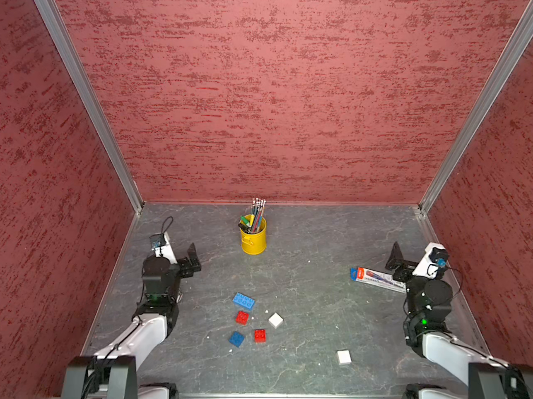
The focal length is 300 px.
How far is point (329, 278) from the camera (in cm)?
102.0
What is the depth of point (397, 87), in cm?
89.5
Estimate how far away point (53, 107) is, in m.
0.780
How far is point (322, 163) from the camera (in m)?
1.098
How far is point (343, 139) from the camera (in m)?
1.027
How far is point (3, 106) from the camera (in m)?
0.634
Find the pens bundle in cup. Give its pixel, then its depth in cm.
(251, 224), 101.8 cm
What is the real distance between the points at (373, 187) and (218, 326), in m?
0.787
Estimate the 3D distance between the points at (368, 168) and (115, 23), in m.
0.896
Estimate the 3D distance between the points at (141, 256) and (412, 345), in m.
0.892
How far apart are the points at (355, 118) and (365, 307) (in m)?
0.607
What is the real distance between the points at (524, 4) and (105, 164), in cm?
127.9
